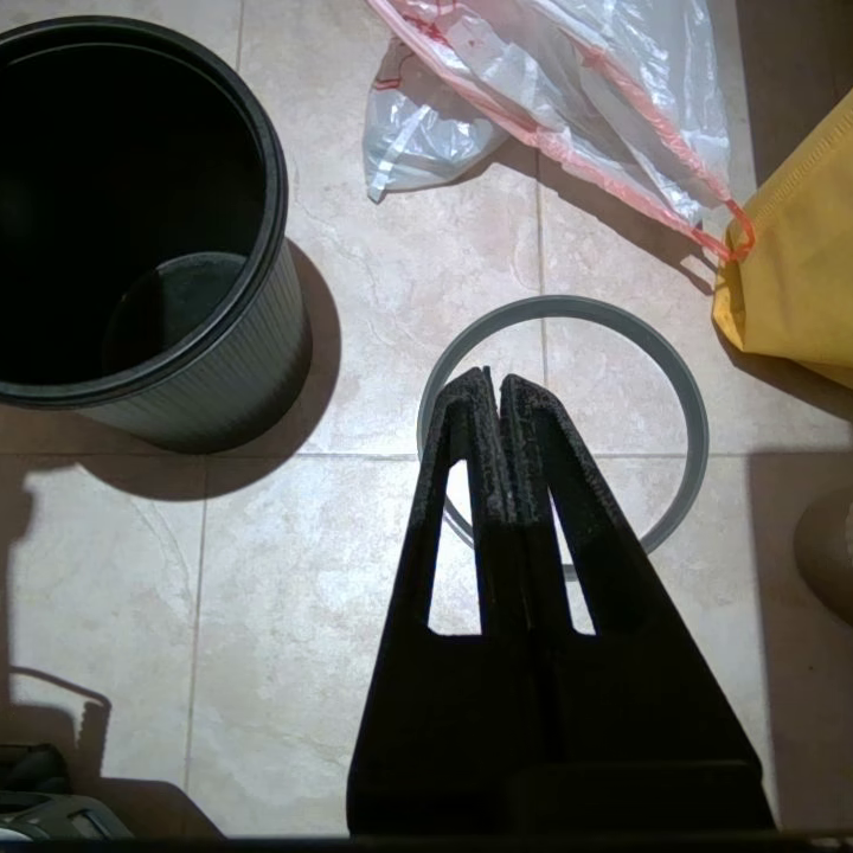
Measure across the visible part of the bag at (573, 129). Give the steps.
Physical size ~ 31.5 cm
Endpoints: (366, 129), (725, 129)
Size in the image = 725 - 366 = 359 px
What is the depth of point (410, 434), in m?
0.673
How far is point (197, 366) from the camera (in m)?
0.447
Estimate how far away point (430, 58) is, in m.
0.622
